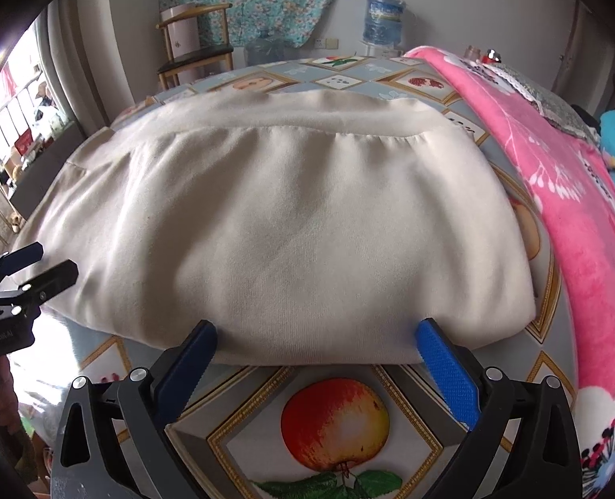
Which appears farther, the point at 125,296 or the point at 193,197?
the point at 193,197

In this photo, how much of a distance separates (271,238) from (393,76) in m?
0.382

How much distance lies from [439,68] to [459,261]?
21.29 inches

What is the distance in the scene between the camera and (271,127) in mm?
164

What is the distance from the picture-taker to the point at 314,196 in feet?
0.448

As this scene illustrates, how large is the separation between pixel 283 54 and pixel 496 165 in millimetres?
1685

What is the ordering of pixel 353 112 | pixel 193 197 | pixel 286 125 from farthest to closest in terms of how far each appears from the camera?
pixel 353 112 → pixel 286 125 → pixel 193 197

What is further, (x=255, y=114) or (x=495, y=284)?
(x=255, y=114)

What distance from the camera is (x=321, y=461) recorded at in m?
0.087

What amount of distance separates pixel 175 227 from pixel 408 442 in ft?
0.554

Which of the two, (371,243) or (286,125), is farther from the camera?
(286,125)

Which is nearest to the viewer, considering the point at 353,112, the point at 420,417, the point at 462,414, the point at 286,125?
the point at 462,414

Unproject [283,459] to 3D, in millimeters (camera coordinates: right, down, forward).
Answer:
(-13, 104, 88)

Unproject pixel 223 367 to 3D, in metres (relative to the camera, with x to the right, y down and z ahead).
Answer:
(-0.046, 0.063, 0.116)

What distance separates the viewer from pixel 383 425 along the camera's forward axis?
0.096 m

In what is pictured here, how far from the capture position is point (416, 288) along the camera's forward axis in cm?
10.7

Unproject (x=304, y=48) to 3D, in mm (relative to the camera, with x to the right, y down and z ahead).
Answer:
(-35, -1399, 1279)

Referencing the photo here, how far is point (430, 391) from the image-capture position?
0.104 meters

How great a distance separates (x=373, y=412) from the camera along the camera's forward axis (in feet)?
0.330

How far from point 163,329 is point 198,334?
3.0 cm

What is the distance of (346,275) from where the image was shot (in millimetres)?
110

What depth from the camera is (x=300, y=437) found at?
0.310 feet

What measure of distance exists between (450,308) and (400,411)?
6.0 cm
